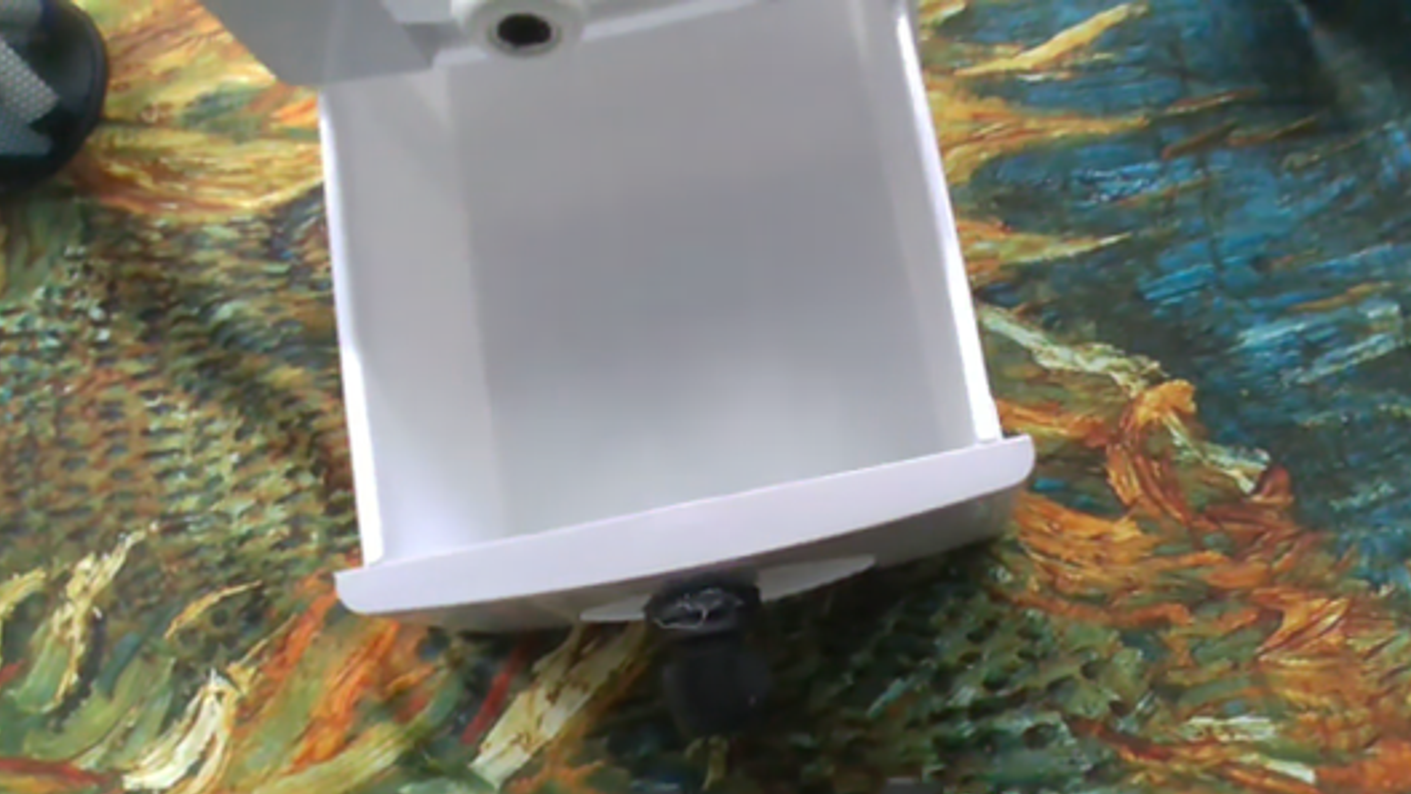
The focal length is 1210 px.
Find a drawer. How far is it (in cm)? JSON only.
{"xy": [632, 295], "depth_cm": 39.1}
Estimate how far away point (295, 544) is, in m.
0.387
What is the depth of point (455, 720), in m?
0.369
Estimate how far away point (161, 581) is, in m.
0.389
